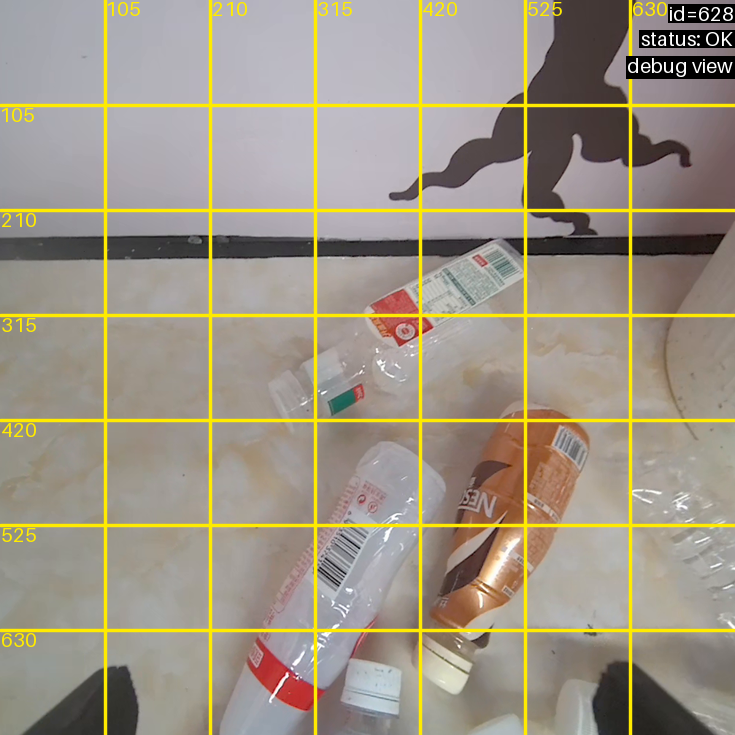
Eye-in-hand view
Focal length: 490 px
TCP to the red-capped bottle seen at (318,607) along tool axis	13 cm.
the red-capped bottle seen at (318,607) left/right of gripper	Left.
